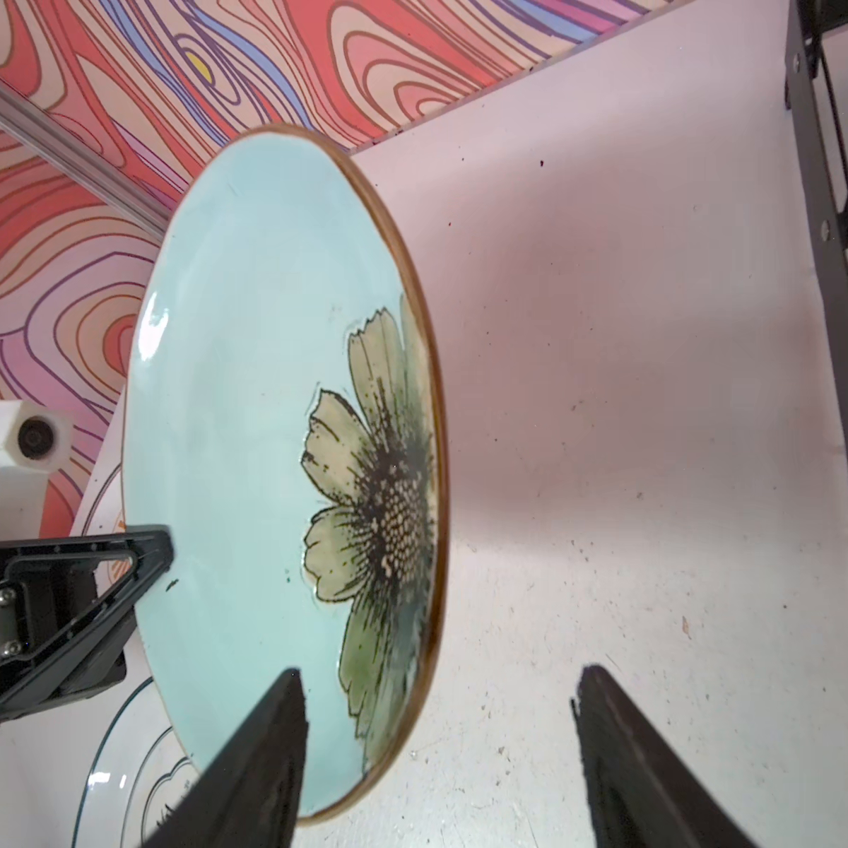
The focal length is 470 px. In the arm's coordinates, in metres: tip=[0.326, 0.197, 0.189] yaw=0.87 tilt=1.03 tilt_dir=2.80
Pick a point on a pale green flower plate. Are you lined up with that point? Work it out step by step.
Pale green flower plate: at (284, 443)
Spot straight below the gripper: (463, 698)
Offset right in the picture ≈ -0.067 m
Offset up in the picture ≈ 0.069 m
Picture right, in the arm's axes = (cos(yaw), sin(yaw)) = (cos(0.87), sin(0.87)) = (0.645, 0.764)
Picture up, in the arm's axes = (-sin(yaw), cos(yaw)) = (-0.764, 0.645)
Move = offset right × picture right + offset up × picture up = -0.067 × (0.645, 0.764) + 0.069 × (-0.764, 0.645) = (-0.096, -0.007) m
New position = tip + move = (0.326, 0.197) + (-0.096, -0.007) = (0.230, 0.190) m
Distance to move = √((-0.096)² + (-0.007)²) = 0.096 m
Lined up (within 0.02 m)? 0.096 ≥ 0.02, so no
